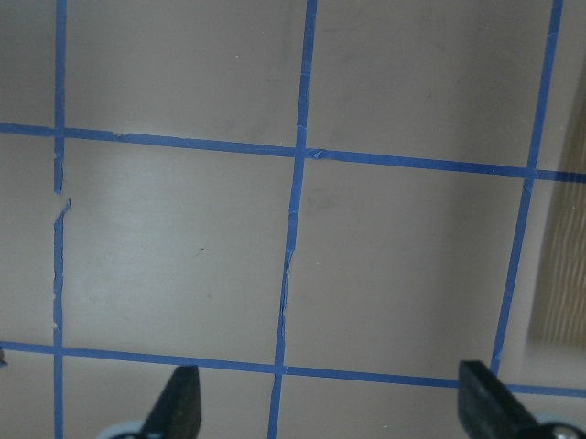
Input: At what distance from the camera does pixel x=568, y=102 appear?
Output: 426 millimeters
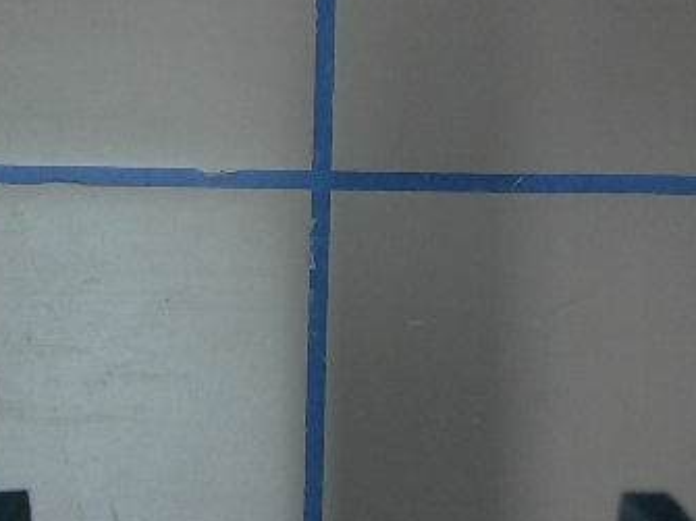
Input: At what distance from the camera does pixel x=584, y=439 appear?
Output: 530 millimeters
